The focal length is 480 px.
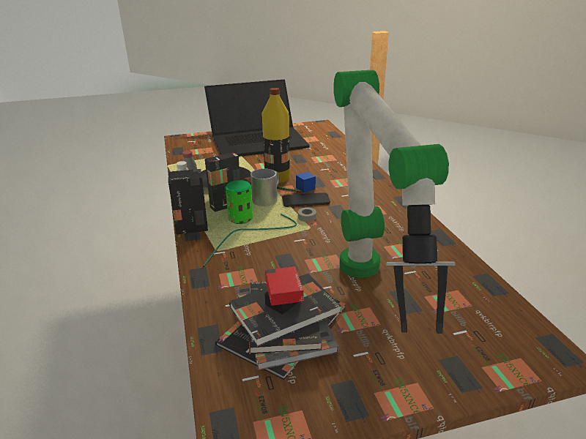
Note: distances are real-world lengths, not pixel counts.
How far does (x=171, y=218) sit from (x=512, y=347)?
89.95 inches

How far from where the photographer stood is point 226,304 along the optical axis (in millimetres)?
1076

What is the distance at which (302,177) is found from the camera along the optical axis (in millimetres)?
1561

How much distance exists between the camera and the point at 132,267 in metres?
2.446

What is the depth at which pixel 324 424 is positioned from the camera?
0.801m

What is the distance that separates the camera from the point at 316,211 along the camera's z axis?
1412mm

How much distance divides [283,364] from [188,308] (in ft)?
0.922

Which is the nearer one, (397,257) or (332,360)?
(332,360)

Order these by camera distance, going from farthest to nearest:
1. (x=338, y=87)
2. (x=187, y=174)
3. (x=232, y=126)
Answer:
(x=232, y=126) → (x=187, y=174) → (x=338, y=87)

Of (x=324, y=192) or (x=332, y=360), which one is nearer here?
(x=332, y=360)

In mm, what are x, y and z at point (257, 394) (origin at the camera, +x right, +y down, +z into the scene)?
(-64, 315, 858)

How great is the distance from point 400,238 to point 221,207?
545 millimetres

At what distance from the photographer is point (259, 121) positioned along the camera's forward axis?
207.9 cm

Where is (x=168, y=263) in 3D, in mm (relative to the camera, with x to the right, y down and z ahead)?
(-645, 227, 2476)

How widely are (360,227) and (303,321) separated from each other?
27.6 centimetres

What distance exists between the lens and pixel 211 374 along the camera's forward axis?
0.900m

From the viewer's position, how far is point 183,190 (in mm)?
1285
